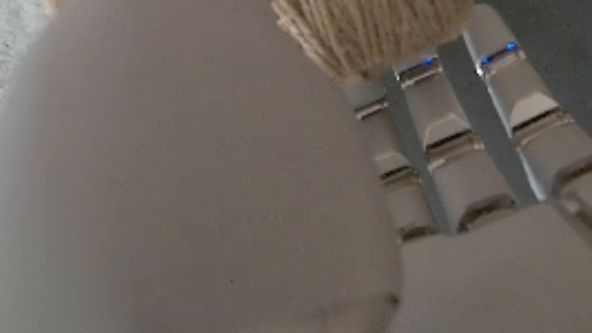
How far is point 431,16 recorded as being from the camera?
0.110 meters

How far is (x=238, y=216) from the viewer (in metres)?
0.050

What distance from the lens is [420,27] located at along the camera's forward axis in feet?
0.363

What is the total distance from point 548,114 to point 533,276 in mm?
59

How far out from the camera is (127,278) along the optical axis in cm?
4.6

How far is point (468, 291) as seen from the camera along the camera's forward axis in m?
0.062

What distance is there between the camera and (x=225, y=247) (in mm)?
49

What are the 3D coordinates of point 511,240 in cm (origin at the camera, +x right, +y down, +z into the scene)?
(3.0, 0.9, 6.7)

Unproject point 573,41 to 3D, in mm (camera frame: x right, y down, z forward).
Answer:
(229, -95, 376)

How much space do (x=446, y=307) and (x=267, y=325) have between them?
0.082 feet

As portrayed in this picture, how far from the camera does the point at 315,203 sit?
0.054 metres

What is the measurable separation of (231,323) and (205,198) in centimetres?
1.1

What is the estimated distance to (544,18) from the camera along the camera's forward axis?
0.391m

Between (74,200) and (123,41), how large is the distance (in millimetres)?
17

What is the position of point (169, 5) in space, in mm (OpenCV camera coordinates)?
(-14, -17, 58)

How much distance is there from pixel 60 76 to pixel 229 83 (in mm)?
17

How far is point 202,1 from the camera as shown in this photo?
60mm
